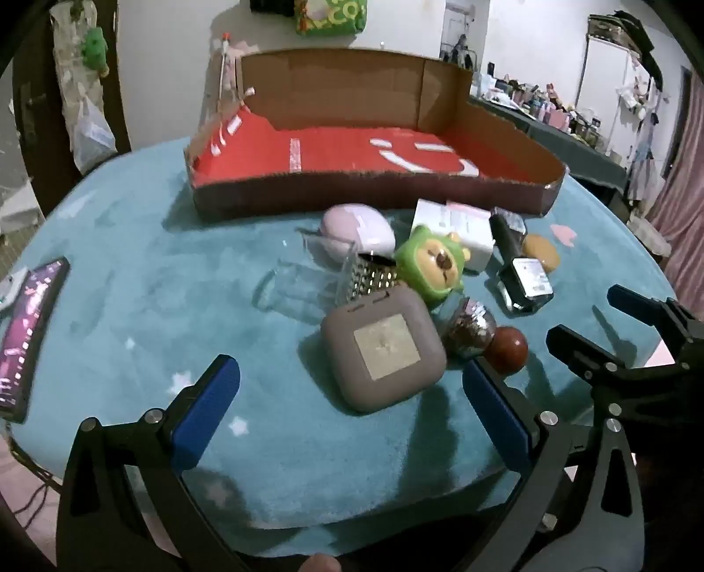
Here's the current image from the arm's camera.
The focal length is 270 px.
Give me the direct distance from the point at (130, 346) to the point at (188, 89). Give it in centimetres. Approx. 148.3 centimetres.
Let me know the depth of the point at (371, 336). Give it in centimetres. Approx. 11.1 centimetres.
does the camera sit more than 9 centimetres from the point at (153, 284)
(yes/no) Yes.
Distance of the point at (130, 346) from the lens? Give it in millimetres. Approx. 119 millimetres.
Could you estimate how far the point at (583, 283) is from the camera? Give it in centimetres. Approx. 17.6 centimetres.
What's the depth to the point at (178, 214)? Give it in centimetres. Approx. 21.6 centimetres.
